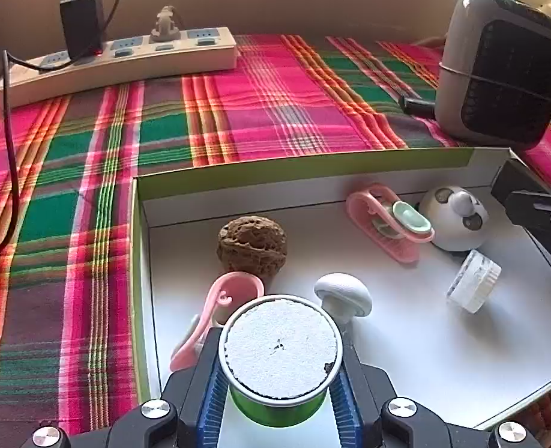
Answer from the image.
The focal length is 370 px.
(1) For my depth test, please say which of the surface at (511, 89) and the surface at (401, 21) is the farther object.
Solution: I think the surface at (401, 21).
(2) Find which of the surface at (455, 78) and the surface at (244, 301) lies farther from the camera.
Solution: The surface at (455, 78) is the farther one.
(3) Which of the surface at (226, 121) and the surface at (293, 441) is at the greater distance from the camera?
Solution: My answer is the surface at (226, 121).
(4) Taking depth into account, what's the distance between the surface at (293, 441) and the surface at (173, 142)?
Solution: They're about 20.2 centimetres apart.
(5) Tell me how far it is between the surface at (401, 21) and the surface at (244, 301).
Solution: About 53.9 centimetres, straight-line.
